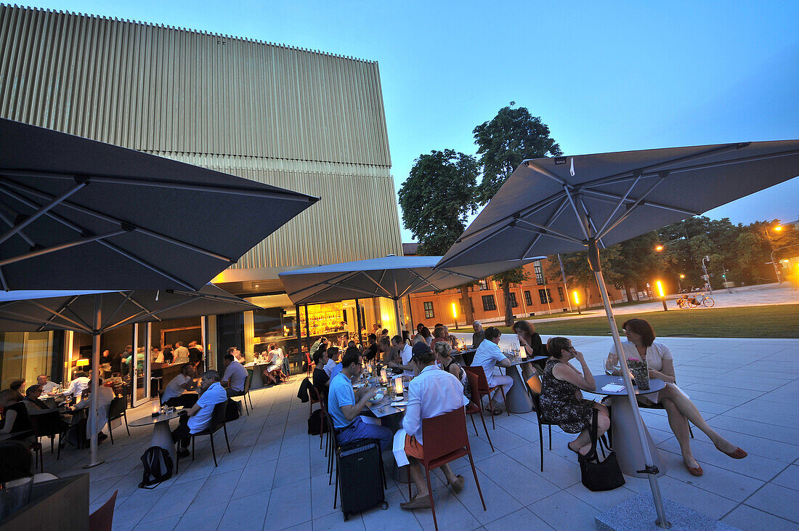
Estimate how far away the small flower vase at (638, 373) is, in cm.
308.6
